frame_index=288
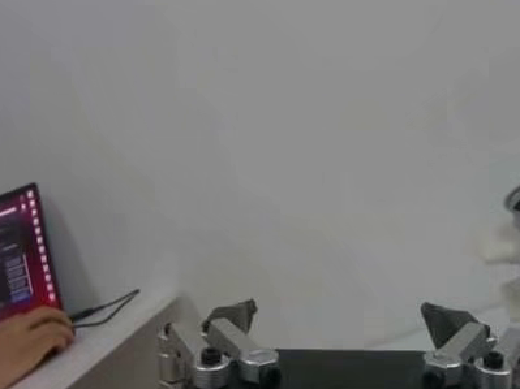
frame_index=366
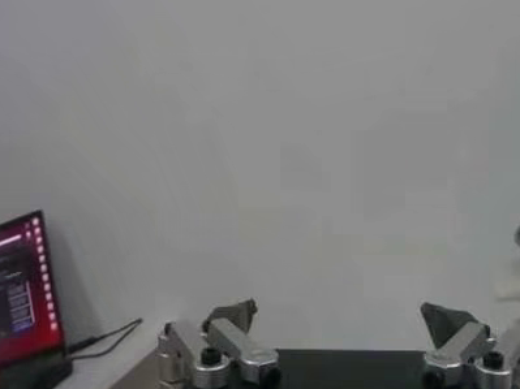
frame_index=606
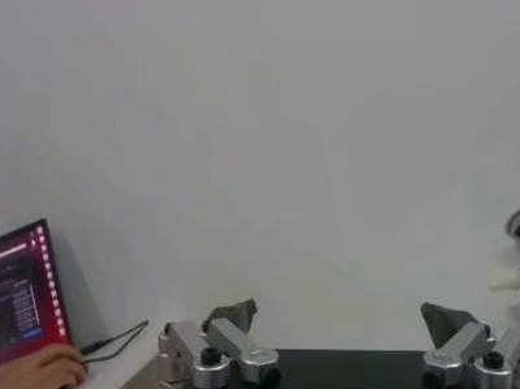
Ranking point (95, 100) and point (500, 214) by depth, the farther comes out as point (95, 100).
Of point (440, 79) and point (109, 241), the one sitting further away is point (109, 241).
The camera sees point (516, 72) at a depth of 61 cm.
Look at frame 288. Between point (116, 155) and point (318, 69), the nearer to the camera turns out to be point (318, 69).
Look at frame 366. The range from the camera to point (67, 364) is 63 cm.
